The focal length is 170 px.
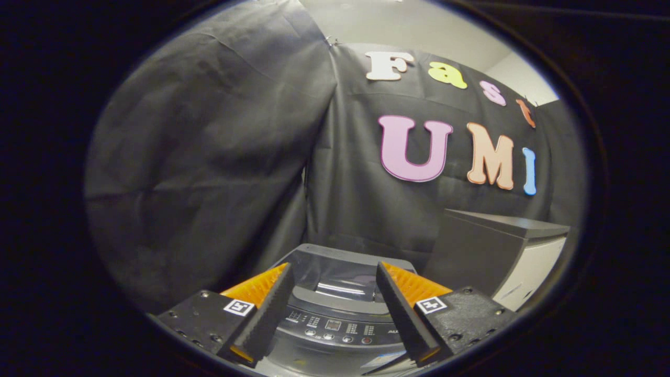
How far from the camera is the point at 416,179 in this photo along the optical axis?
60.4 cm

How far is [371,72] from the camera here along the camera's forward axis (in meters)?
0.607

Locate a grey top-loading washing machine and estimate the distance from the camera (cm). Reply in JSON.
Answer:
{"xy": [335, 314], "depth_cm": 22.5}

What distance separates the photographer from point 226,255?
329 millimetres

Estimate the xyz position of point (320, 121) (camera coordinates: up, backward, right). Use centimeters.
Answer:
(32.1, -59.3, -7.2)

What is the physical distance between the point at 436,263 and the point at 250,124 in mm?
612

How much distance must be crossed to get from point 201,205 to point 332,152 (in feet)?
1.595

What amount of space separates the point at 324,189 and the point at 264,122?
34.5 cm

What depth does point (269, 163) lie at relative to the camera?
440 millimetres

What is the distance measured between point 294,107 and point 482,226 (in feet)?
2.015

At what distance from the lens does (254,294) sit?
8.1 centimetres

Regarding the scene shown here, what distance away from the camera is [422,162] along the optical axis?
1.944ft

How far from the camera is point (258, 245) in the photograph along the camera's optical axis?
1.415 ft

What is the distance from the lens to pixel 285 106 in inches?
17.36

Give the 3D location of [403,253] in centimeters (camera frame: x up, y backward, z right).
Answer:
(-27.2, -62.9, 26.4)

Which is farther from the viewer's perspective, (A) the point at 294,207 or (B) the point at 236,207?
(A) the point at 294,207

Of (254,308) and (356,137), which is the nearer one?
(254,308)

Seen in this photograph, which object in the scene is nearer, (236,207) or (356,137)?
(236,207)
